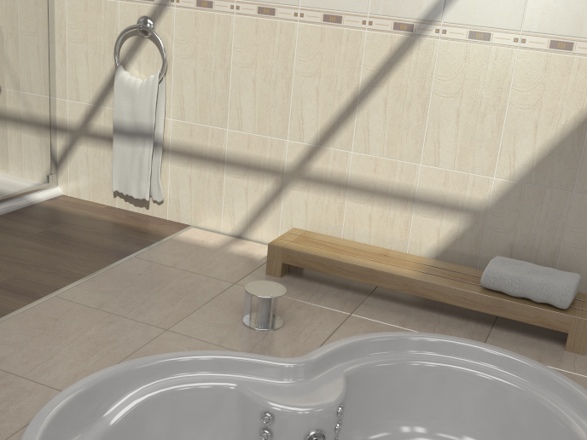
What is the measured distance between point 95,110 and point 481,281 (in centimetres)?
206

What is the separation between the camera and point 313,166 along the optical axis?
334 centimetres

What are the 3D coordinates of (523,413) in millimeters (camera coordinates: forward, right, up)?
(2553, 781, -659)

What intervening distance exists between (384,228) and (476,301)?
60 centimetres

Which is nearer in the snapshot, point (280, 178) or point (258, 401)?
point (258, 401)

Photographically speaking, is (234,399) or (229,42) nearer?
(234,399)

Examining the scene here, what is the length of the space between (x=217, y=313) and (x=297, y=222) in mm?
804

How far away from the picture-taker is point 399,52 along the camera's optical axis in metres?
3.06

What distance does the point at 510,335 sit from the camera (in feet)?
9.25

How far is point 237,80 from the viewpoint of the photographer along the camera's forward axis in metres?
3.39

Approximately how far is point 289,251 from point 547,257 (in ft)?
3.39

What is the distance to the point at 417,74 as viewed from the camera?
305 cm

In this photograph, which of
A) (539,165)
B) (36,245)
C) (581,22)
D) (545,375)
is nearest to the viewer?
(545,375)

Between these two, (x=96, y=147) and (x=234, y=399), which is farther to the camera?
(x=96, y=147)

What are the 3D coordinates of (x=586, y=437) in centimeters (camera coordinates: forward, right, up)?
(229, 89, -66)

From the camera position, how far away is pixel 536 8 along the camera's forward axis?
9.25 ft

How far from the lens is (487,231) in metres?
3.09

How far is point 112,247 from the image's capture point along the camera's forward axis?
3.31 m

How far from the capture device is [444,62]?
118 inches

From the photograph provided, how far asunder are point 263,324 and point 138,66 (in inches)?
60.6

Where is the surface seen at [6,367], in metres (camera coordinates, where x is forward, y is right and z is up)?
(2.28, -0.87, -0.45)

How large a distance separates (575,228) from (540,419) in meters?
0.82

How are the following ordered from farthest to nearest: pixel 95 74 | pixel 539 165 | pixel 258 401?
pixel 95 74 > pixel 539 165 > pixel 258 401
